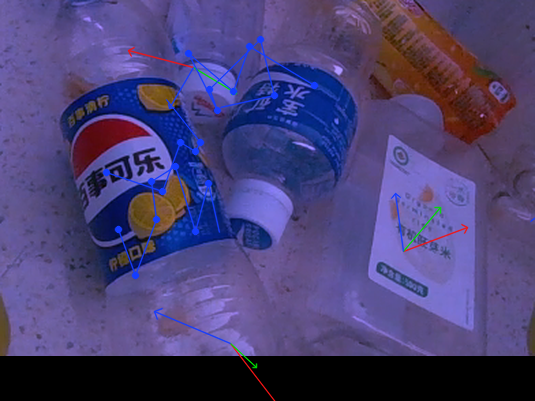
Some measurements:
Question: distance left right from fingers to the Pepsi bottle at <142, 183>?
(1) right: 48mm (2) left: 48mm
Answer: (2) left: 48mm

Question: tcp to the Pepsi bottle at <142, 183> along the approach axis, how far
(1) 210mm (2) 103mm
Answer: (2) 103mm

